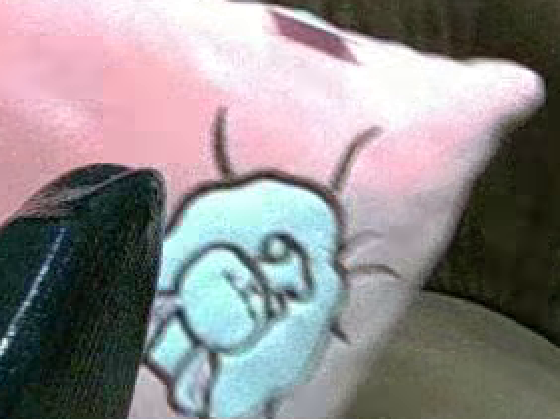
Are the camera and the point at [543, 10] less than 43 centimeters apart?
A: No B: Yes
-> A
Tell me the distance between the camera and the point at [515, 275].
A: 70.2 centimeters B: 37.0 centimeters
-> A
the depth at the point at [16, 394]?
A: 25.1 centimeters B: 12.9 centimeters C: 6.6 centimeters
-> C
I'm trying to figure out if the point at [300, 280] or the point at [24, 368] is closer to the camera. Which?
A: the point at [300, 280] B: the point at [24, 368]
-> B
How far is the point at [0, 64] from me, looking through this camera?
A: 15.7 centimeters B: 24.0 centimeters
-> B
Taking depth into account, what's the distance between the point at [300, 280] and the point at [235, 66]?
A: 14.3 centimeters B: 8.2 centimeters
-> B
